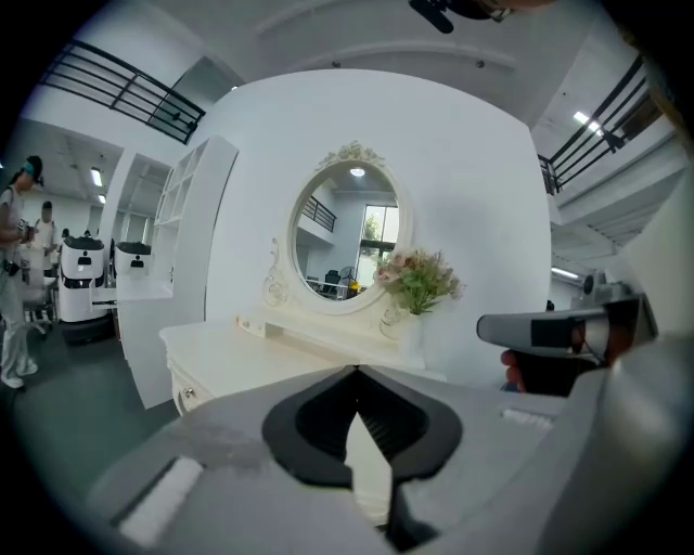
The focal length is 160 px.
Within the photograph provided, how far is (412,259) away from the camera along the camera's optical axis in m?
0.403

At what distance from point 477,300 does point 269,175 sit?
116.5cm

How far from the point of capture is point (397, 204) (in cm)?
53.8

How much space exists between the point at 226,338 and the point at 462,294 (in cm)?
87.9

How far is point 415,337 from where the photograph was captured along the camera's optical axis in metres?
0.446

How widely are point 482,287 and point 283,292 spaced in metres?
0.787

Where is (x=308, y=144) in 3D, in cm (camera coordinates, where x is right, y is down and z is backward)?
(-22.3, -72.4, -70.8)

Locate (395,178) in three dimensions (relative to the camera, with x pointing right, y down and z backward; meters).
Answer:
(0.165, -0.378, -0.534)

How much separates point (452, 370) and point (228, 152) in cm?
189.1

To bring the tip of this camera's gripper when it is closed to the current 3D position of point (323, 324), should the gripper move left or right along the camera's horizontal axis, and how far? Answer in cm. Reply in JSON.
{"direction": "left", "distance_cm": 11.3}

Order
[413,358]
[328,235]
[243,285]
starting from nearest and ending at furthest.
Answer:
1. [413,358]
2. [328,235]
3. [243,285]

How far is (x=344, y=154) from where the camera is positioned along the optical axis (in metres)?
0.591

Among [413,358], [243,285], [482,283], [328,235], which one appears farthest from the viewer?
[243,285]

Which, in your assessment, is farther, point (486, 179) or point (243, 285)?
point (243, 285)

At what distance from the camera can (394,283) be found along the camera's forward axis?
442 millimetres

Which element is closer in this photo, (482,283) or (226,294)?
(482,283)

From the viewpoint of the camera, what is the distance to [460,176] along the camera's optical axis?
0.511 meters

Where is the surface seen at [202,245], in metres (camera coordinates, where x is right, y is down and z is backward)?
(-1.020, -0.242, -0.886)

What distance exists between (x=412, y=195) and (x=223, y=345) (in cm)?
88.2

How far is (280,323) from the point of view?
0.568m

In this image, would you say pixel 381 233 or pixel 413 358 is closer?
pixel 413 358

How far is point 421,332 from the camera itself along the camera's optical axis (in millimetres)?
453

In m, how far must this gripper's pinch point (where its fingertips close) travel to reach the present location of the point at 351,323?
0.497

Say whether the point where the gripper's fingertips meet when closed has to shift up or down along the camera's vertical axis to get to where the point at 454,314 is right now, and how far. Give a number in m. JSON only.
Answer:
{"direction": "down", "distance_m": 0.069}

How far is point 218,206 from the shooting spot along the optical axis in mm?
931

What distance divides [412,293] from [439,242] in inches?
9.94

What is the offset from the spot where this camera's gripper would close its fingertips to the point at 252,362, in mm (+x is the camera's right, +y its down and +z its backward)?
(-308, 198, -315)
